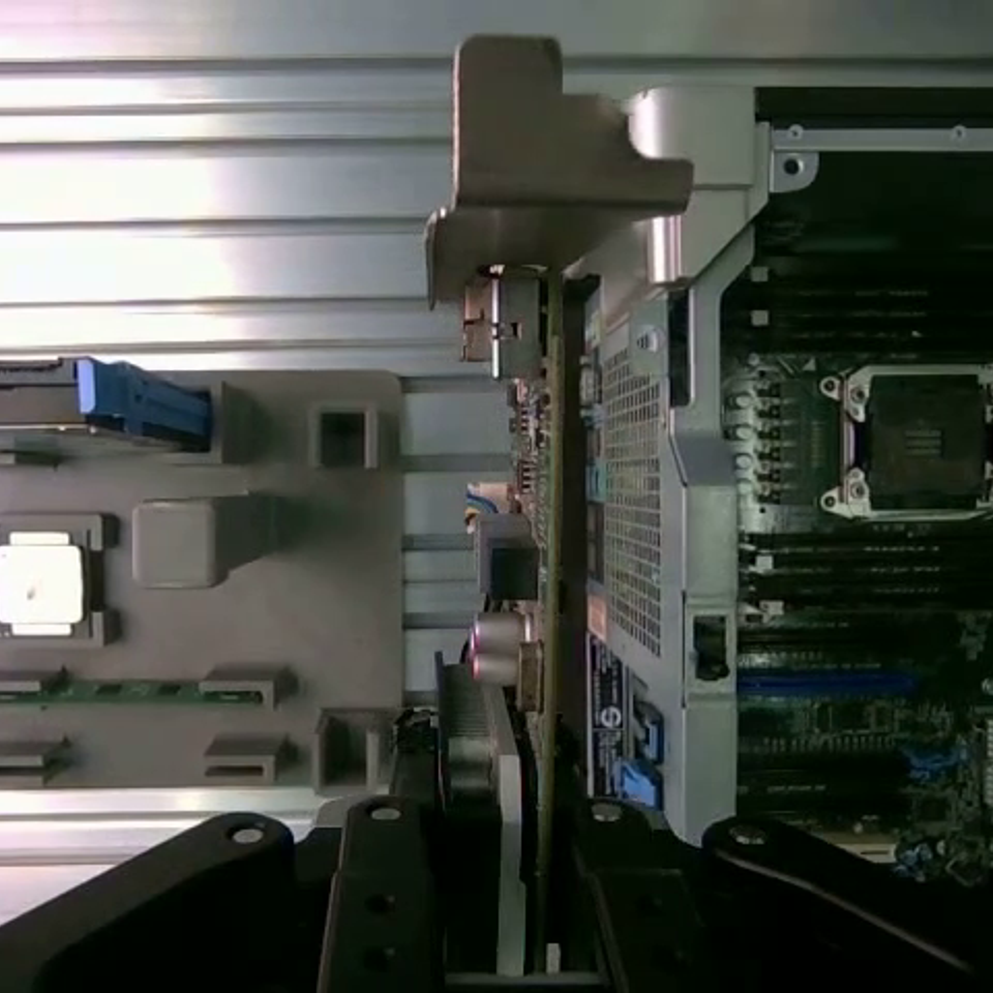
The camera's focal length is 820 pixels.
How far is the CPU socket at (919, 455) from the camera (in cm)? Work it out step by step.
Physical span ≈ 7.3 cm
Edges: (919, 367), (919, 518)
Apparent span = 518 - 367 = 151 px
Depth = focal length · physical span / apparent span = 820 · 7.3 / 151 = 39.6 cm
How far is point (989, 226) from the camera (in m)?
0.34
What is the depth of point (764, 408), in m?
0.39
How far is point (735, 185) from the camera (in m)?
0.24
